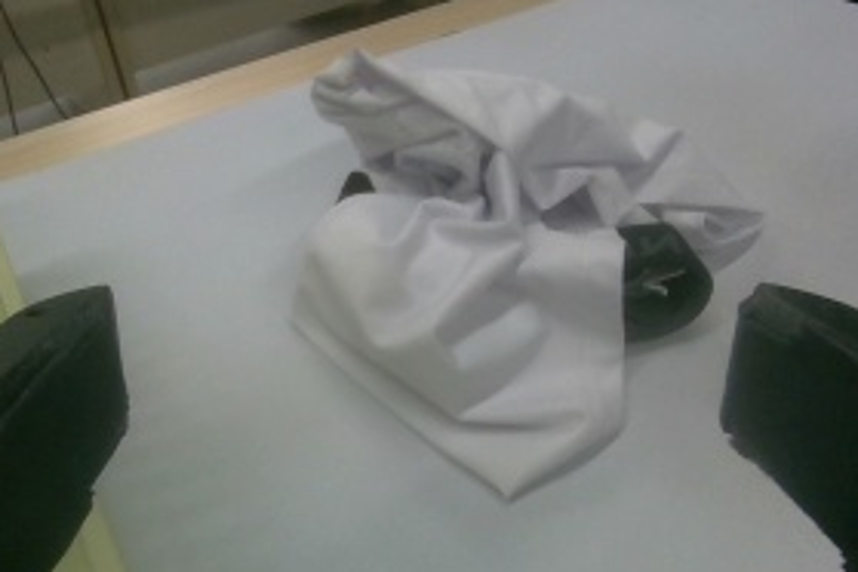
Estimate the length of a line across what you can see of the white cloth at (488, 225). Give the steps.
Real size ≈ 15.7 cm
Edge pixels: (372, 392), (578, 97)
Size in the image = √((578 - 372)² + (392 - 97)²) = 360 px
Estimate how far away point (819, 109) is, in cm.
41.0
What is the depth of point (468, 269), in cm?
25.1
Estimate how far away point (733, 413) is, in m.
0.091
